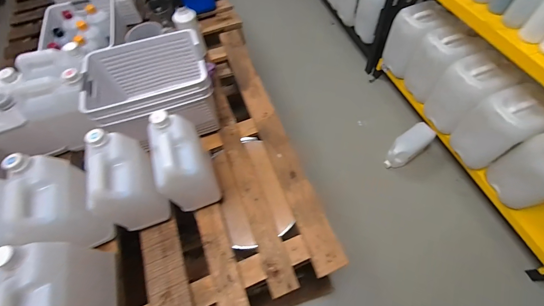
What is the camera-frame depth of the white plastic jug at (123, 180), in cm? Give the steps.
Edge pixels: (128, 136), (128, 230)
True size across the line of sight ≈ 26.0 cm
Size in the image = 230 − 136 = 94 px
Focal length ≈ 260 px
Depth = focal length × true size ÷ size in the image = 260 × 26.0 ÷ 94 = 71.9 cm
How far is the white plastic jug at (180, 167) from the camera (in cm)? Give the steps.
Edge pixels: (163, 109), (195, 210)
True size across the line of sight ≈ 31.0 cm
Size in the image = √((195 − 163)² + (210 − 109)²) = 106 px
Depth = focal length × true size ÷ size in the image = 260 × 31.0 ÷ 106 = 76.0 cm
